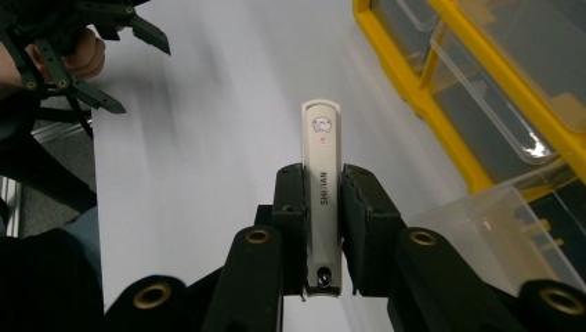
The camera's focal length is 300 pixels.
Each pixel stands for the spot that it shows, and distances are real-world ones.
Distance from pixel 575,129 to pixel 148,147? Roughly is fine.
Around 0.36 m
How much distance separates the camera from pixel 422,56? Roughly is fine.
Around 0.28 m
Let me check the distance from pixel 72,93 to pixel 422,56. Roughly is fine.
Around 0.31 m
